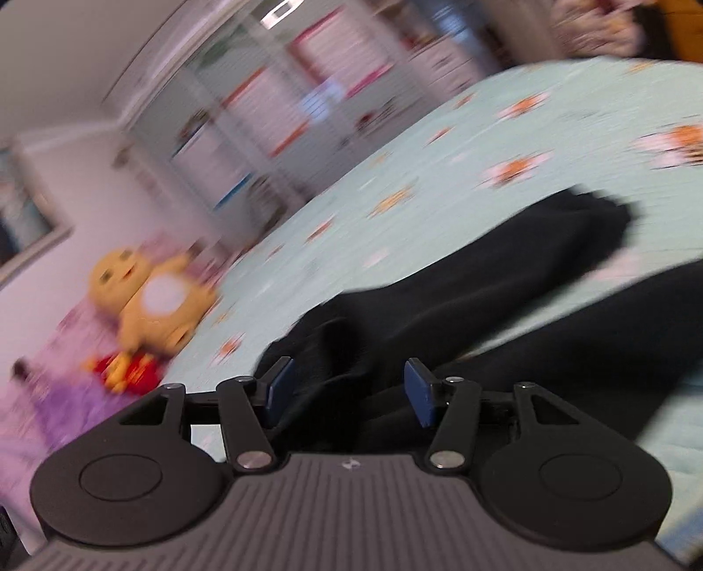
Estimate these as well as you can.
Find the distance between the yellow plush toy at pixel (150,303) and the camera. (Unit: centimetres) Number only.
117.8
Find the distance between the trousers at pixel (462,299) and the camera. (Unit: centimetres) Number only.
31.6
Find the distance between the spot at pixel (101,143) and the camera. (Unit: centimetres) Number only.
173.2
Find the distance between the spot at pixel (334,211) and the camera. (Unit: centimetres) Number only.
110.0
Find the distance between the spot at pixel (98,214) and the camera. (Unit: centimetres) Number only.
152.3
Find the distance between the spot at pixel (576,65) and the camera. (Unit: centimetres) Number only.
64.3
